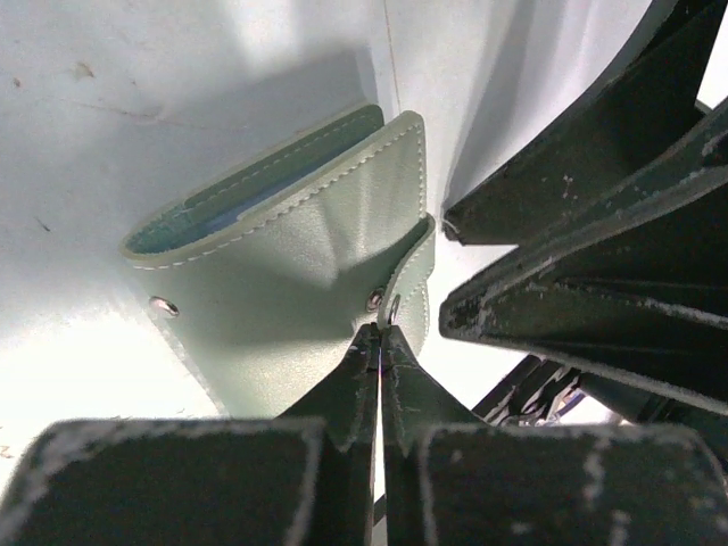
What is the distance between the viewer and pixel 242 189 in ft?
0.39

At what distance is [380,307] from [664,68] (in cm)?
11.2

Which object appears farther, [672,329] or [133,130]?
[672,329]

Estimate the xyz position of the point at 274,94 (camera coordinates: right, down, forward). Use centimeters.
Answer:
(-2.1, -4.1, 11.4)

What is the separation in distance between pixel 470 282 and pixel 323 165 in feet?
0.16

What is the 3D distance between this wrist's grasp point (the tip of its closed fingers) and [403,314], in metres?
0.01

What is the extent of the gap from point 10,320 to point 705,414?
37.3 cm

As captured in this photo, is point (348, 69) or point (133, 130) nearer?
point (133, 130)

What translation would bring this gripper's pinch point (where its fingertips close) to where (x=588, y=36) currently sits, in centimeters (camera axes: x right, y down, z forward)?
(8.4, -11.3, 4.1)

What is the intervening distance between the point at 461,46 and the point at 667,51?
0.06 m

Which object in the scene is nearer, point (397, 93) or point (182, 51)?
point (182, 51)

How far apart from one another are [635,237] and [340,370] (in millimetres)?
74

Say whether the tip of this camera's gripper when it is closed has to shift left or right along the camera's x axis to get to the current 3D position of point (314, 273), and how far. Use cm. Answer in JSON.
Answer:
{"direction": "left", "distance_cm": 1.8}

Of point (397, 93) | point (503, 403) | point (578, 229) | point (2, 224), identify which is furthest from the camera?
point (503, 403)

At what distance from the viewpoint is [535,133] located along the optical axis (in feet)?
0.65

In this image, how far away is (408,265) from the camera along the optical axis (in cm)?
14.6

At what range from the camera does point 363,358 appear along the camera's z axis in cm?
11.2

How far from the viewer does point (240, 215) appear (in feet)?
0.35

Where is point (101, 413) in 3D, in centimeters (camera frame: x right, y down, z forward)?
(-6.6, 3.5, 12.6)

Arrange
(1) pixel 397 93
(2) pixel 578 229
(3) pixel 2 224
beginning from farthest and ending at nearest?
1. (1) pixel 397 93
2. (2) pixel 578 229
3. (3) pixel 2 224

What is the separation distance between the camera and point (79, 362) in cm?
11.5

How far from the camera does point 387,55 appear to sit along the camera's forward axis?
0.425 feet

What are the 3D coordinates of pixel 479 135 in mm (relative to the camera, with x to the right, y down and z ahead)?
(42, -49, 174)

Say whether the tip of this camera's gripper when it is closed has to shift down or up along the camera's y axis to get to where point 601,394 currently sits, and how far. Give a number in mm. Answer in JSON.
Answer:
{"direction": "down", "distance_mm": 76}

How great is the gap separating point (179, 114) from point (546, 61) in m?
0.14

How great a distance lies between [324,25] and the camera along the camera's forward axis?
11.4 centimetres

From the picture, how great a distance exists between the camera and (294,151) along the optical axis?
0.408 ft
